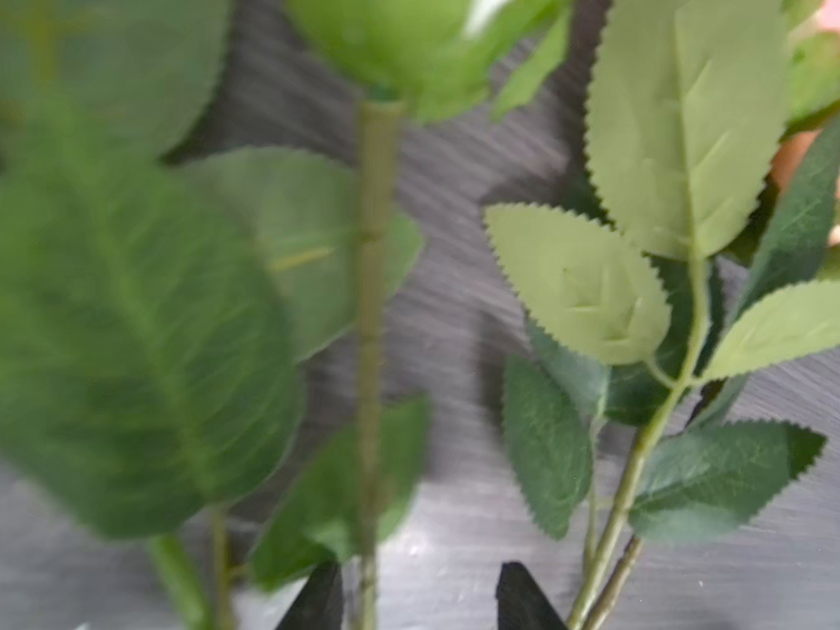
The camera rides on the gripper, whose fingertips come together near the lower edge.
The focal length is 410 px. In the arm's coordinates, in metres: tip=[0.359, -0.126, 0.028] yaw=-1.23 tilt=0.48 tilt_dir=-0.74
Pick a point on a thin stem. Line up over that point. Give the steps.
Thin stem: at (612, 589)
Going straight down, the gripper lands at: (386, 547)
Offset right in the image ≈ 0.081 m
Offset up in the image ≈ -0.038 m
Image right, in the arm's axes = (cos(yaw), sin(yaw)) = (cos(-1.23), sin(-1.23)) = (0.334, -0.942)
Image up, in the arm's axes = (-sin(yaw), cos(yaw)) = (0.942, 0.334)
Move = offset right × image right + offset up × image up = 0.081 × (0.334, -0.942) + (-0.038) × (0.942, 0.334) = (-0.009, -0.089) m
Target = tip + move = (0.359, -0.126) + (-0.009, -0.089) = (0.350, -0.215) m
Length of the move = √((-0.009)² + (-0.089)²) = 0.089 m
Lined up before moving (within 0.02 m)? 0.089 ≥ 0.02, so no
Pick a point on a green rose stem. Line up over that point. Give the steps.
Green rose stem: at (649, 435)
Going straight down, the gripper lands at: (386, 547)
Offset right in the image ≈ 0.065 m
Offset up in the image ≈ 0.026 m
Image right, in the arm's axes = (cos(yaw), sin(yaw)) = (cos(-1.23), sin(-1.23)) = (0.334, -0.942)
Image up, in the arm's axes = (-sin(yaw), cos(yaw)) = (0.942, 0.334)
Move = offset right × image right + offset up × image up = 0.065 × (0.334, -0.942) + 0.026 × (0.942, 0.334) = (0.046, -0.053) m
Target = tip + move = (0.359, -0.126) + (0.046, -0.053) = (0.405, -0.179) m
Length of the move = √(0.046² + (-0.053)²) = 0.070 m
Lined up before moving (within 0.02 m)? 0.070 ≥ 0.02, so no
